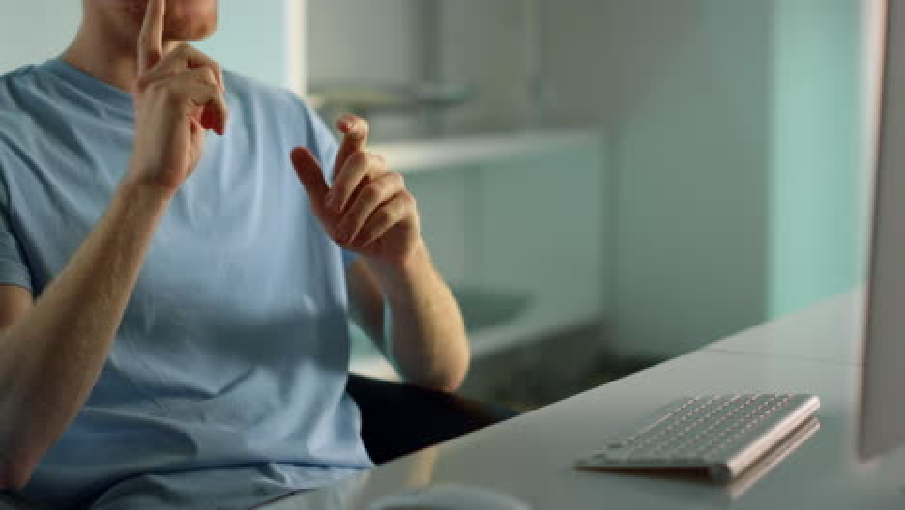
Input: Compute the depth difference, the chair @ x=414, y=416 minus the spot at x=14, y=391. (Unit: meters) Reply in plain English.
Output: Depth difference is 0.30 metres.
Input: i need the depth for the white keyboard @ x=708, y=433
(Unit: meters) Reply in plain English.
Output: The depth is 1.55 metres.
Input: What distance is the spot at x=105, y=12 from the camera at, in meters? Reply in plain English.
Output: The camera is 1.95 metres from the spot at x=105, y=12.
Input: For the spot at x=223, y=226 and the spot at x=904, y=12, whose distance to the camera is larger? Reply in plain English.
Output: The farther one is the spot at x=223, y=226.
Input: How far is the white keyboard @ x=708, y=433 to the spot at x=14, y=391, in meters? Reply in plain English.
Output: Just about 0.66 metres.
